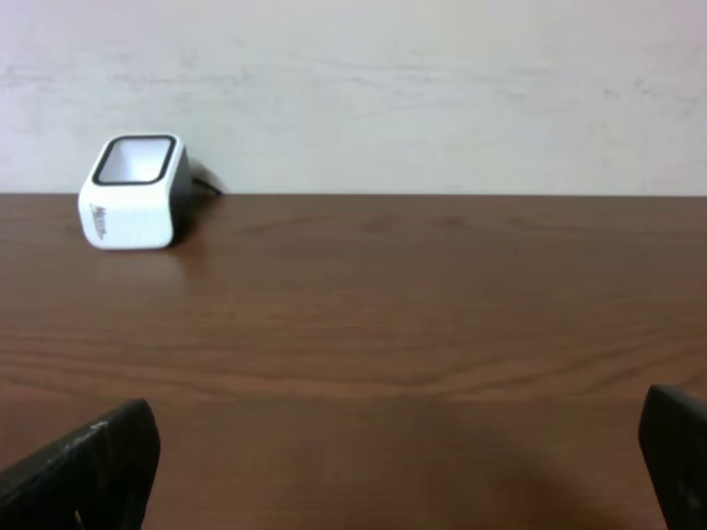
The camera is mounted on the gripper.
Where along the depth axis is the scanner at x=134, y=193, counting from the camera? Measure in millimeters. 480 mm.
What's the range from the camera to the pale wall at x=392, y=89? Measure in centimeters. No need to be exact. 54 cm.
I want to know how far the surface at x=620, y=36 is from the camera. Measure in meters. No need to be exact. 0.49 m.
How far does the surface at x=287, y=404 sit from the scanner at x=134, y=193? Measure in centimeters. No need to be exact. 28 cm.
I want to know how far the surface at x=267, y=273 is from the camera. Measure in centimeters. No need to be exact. 46 cm.
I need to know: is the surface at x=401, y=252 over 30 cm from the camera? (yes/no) Yes.
